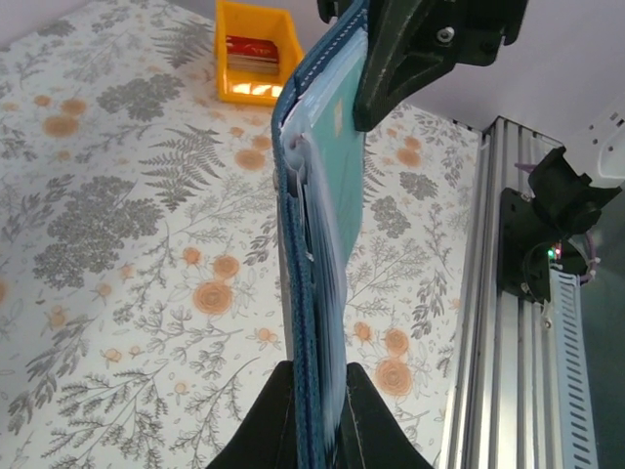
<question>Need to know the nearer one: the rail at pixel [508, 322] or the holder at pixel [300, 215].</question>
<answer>The holder</answer>
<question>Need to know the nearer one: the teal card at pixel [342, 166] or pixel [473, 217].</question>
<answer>The teal card at pixel [342, 166]</answer>
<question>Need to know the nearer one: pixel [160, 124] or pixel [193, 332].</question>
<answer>Pixel [193, 332]</answer>
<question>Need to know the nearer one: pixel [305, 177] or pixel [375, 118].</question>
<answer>Pixel [305, 177]</answer>
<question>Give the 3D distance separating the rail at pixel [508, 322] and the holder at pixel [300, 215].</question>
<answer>50.6 centimeters</answer>
